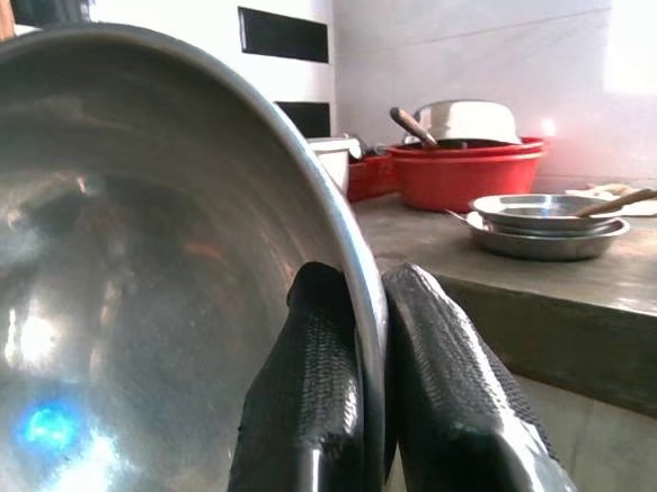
Question: Tell me how far into the scene point (159, 195) sits, measured from the camera. I need it in centimetres.
Answer: 12.4

Question: What distance separates point (91, 167) from the camera (centimetres)?
Answer: 12.4

Question: am i right that point (131, 490) is further from camera than point (569, 323)
Answer: no

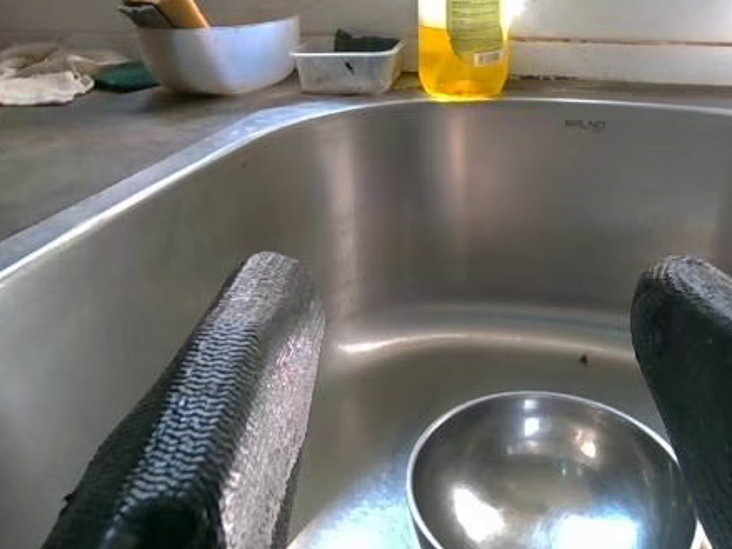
Question: Tell me how far into the scene point (310, 59) sits, measured from the camera. I need it in centimetres.
Answer: 50.2

Question: What distance separates point (406, 39) from the camera (centimetres)?
Answer: 55.0

Question: am i right that point (169, 147) is further from camera than point (532, 374)
Answer: no

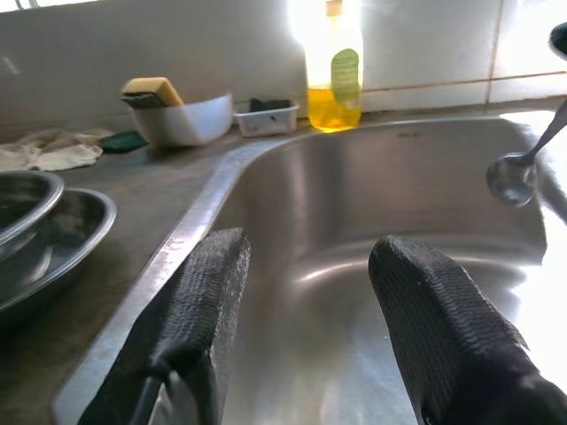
Question: Tell me how far into the scene point (522, 239) sits, measured from the camera. I need it in centimetres.
Answer: 47.6

Question: What distance separates point (485, 21) from the camera (centimetres)?
Answer: 45.4

Question: am i right that point (34, 159) is further from camera than point (143, 289)
Answer: yes

